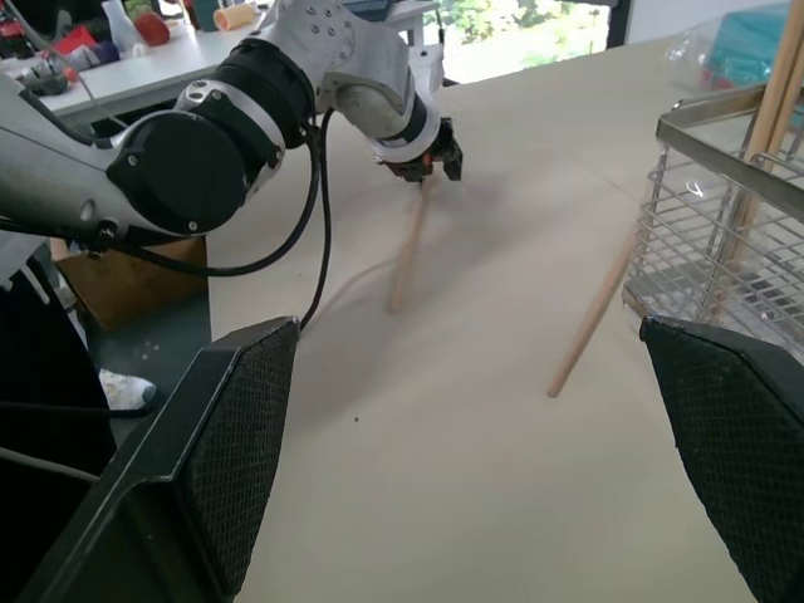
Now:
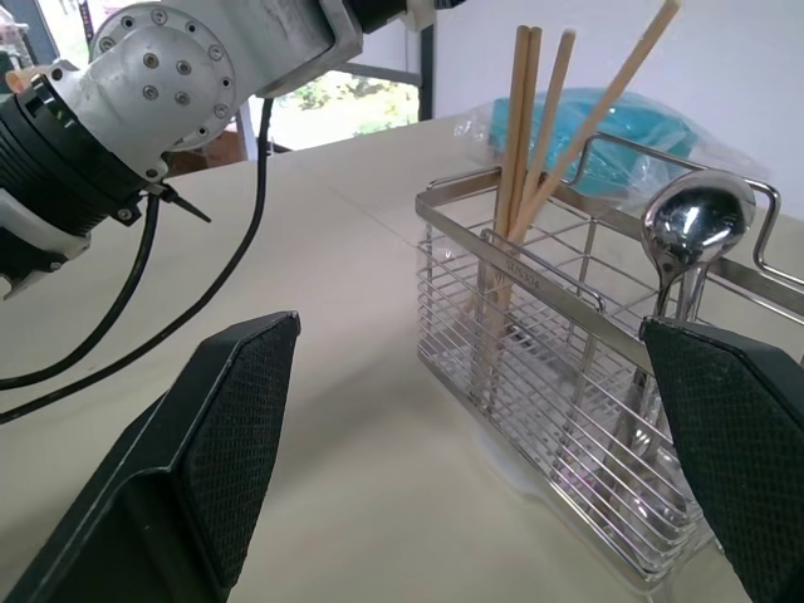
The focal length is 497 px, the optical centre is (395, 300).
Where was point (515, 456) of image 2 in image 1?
hidden
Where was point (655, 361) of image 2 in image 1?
on the gripper
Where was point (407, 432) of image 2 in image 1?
[613, 374]
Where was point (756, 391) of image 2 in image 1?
on the gripper
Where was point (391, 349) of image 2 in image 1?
[592, 289]
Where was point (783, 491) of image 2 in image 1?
on the gripper
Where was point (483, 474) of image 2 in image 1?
hidden
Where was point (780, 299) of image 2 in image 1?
out of view
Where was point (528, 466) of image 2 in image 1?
hidden
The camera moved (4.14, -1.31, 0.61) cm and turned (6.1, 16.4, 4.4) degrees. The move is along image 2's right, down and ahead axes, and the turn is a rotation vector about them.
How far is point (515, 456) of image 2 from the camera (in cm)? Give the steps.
Same point in image 1: hidden, so can't triangulate
Estimated depth ≈ 30.6 cm
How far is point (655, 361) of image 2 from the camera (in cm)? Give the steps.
Same point in image 1: it moves with the camera, so can't triangulate
Estimated depth ≈ 9.7 cm
